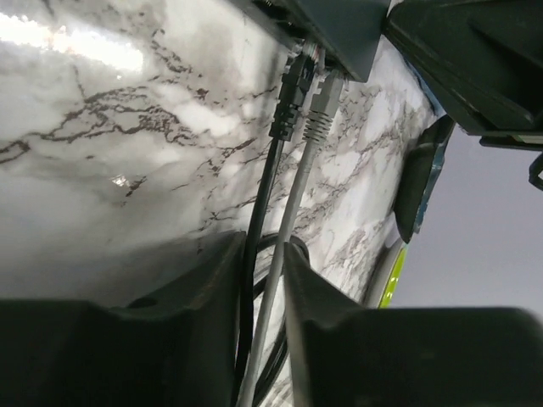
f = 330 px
- Robot self-check: advance 3.7 in in gripper direction; still short of the switch at x=339, y=30? Write 1 for yes and 0 for no.
- 0
- How far do I shift left or right to line up with the switch at x=339, y=30? (Unit: inches) Answer in a sentence.
- Measured sideways from the fingers, the position of the switch at x=339, y=30 is 1.2 in right.
